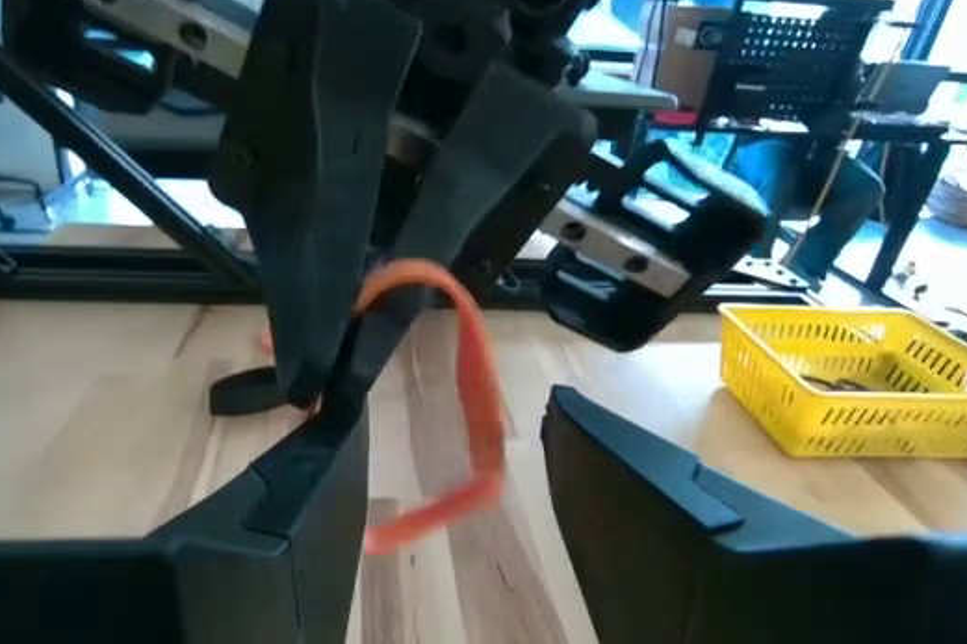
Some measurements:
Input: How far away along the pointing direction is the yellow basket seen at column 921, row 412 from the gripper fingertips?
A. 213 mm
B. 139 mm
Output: A. 213 mm
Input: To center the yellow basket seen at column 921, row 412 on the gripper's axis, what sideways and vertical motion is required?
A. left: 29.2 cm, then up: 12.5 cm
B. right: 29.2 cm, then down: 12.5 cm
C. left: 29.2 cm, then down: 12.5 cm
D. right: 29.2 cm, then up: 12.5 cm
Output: B. right: 29.2 cm, then down: 12.5 cm
